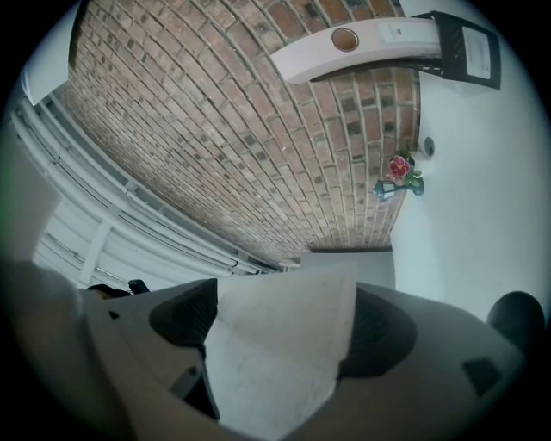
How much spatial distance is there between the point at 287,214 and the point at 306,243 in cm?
49.6

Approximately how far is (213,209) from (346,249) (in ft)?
4.054

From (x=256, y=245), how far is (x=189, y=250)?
0.772 metres

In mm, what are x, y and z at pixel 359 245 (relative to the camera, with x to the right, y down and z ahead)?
(736, 219, 998)

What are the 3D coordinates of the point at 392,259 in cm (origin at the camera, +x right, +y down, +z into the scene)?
(93.5, 31.7, 79.9)

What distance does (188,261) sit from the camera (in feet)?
3.971

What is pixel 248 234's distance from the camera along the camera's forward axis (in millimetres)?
1311

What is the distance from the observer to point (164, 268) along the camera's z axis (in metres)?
1.249

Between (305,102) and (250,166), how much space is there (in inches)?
13.27

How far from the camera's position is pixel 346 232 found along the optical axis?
87.1 centimetres

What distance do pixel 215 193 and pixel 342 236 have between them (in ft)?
3.151

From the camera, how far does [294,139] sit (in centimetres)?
40.4

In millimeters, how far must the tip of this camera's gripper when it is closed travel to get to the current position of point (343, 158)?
491

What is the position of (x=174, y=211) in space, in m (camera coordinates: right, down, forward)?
(-1.117, -0.093, 1.244)

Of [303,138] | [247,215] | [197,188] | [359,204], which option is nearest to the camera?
[303,138]

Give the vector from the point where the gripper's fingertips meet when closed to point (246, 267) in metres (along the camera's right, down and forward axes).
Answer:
(-0.421, 0.684, 1.814)

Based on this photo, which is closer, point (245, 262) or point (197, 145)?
point (197, 145)

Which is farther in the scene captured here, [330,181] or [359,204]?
[359,204]

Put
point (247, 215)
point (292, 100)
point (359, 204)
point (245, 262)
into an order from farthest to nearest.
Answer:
point (245, 262), point (247, 215), point (359, 204), point (292, 100)

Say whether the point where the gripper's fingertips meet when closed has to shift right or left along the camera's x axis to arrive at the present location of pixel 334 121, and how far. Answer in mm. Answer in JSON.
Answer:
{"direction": "right", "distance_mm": 190}

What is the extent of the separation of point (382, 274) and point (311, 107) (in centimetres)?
114.6

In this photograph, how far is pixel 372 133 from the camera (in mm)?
308

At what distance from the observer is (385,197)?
1.259 ft

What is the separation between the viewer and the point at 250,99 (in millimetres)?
308

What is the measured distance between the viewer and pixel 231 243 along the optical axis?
1.796m

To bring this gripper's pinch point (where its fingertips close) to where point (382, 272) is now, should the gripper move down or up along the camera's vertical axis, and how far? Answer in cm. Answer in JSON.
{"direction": "down", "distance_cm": 35.4}

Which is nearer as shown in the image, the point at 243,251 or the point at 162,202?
the point at 162,202
